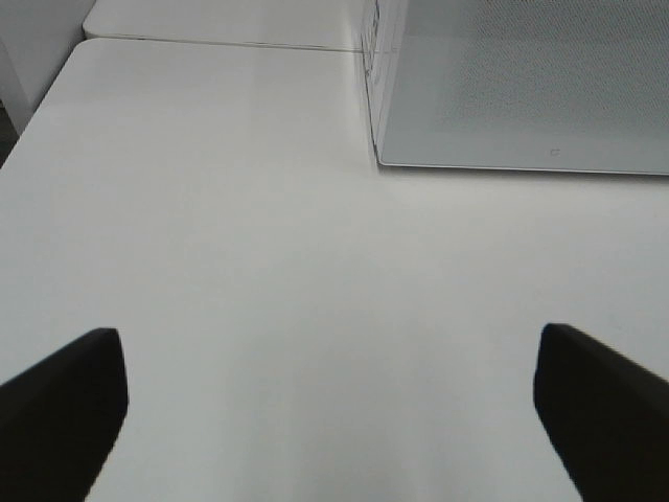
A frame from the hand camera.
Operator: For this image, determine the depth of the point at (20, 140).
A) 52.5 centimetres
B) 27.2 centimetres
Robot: A
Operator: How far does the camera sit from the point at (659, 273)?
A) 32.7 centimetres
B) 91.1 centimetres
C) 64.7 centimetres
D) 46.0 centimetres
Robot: D
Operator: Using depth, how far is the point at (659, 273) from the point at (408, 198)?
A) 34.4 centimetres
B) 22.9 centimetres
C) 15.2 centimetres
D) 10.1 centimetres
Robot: B
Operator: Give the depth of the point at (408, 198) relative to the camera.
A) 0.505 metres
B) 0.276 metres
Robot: A
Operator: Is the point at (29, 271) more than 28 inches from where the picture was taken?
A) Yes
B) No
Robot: B
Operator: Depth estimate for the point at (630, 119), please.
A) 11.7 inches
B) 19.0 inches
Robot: B
